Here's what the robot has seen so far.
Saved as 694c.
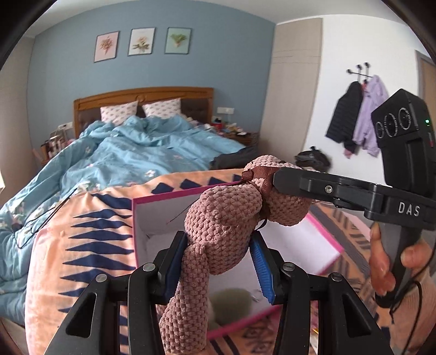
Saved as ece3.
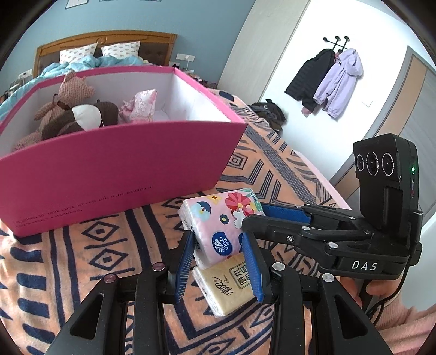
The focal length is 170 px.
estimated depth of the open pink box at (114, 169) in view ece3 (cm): 11.9
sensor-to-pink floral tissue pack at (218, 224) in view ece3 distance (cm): 12.3
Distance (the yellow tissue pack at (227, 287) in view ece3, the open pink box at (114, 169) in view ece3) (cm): 14.1
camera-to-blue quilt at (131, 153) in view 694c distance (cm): 86.0
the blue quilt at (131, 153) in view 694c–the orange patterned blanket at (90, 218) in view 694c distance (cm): 62.1
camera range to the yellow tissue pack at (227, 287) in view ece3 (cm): 13.4
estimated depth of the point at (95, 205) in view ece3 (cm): 13.3
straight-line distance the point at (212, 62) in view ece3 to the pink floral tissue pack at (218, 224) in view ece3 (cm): 250.5
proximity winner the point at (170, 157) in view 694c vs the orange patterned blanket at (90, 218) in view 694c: orange patterned blanket at (90, 218) in view 694c
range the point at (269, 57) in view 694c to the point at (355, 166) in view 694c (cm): 189.8
